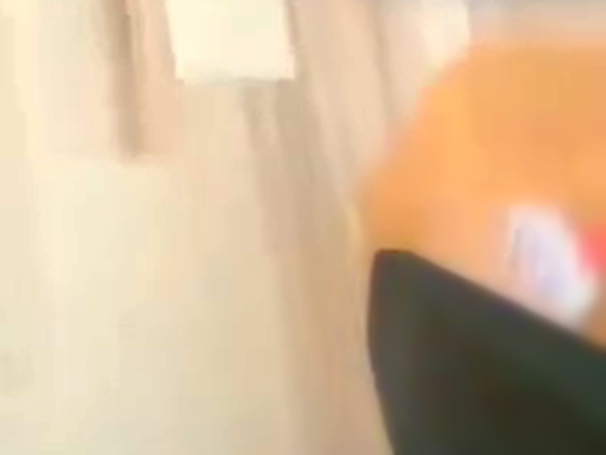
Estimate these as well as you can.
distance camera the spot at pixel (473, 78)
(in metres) Approx. 0.279 m.
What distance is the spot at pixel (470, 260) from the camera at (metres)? Approx. 0.285 m.
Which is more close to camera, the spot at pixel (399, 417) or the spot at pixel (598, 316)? The spot at pixel (399, 417).
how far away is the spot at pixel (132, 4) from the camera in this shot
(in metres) Approx. 0.305 m.
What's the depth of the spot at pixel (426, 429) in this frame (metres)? Approx. 0.099 m.
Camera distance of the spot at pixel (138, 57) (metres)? Approx. 0.300 m.
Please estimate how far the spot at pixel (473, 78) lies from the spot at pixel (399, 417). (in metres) Approx. 0.187 m.
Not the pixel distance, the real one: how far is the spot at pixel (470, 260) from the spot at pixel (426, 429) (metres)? Approx. 0.189 m.
